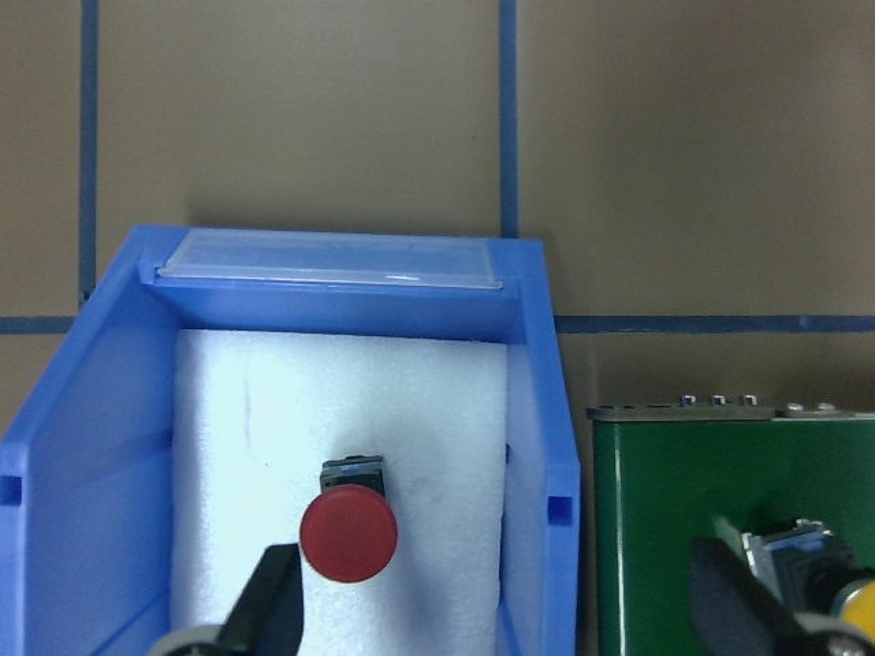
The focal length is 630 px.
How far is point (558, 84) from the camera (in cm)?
36.1
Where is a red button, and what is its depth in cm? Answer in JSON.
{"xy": [347, 525], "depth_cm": 24.6}
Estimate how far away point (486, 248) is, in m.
0.307
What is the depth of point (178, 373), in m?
0.328
